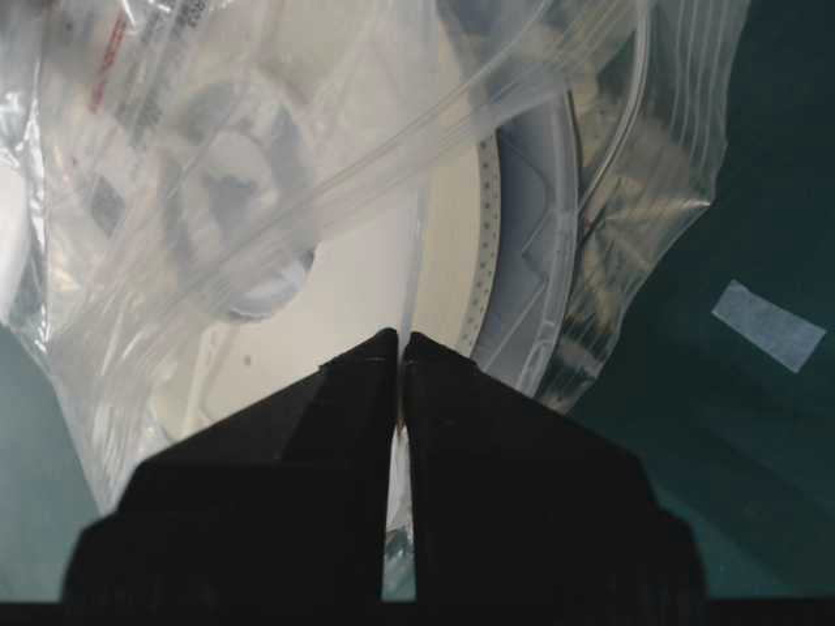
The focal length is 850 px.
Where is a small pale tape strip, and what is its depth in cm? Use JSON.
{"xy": [766, 326], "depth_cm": 14.6}
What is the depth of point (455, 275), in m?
0.171
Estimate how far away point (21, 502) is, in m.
0.319
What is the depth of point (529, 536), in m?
0.077
